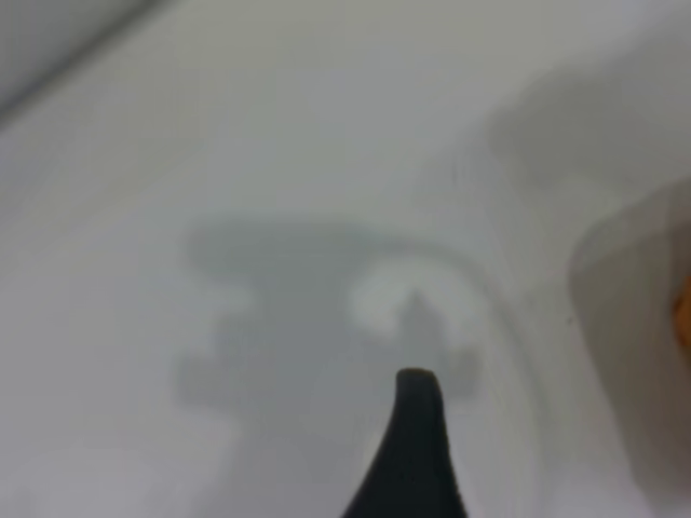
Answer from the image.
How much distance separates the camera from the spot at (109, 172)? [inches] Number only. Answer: 14.7
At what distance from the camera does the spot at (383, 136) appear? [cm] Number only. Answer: 37.9
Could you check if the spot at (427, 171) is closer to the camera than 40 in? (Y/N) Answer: Y
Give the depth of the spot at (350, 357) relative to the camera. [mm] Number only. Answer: 375
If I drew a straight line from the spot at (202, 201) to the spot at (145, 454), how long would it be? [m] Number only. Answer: 0.145
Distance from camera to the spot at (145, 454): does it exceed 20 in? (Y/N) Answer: N
